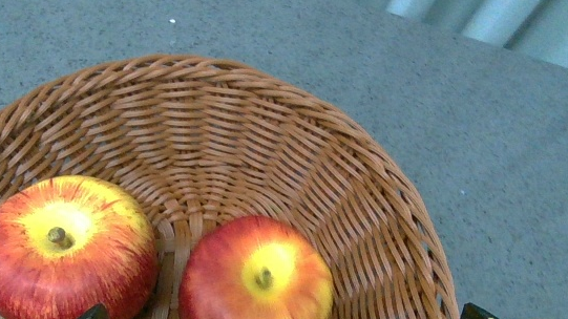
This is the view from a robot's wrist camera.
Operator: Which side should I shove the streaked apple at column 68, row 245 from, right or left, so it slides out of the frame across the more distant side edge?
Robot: left
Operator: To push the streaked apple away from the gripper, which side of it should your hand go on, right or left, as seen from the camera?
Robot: right
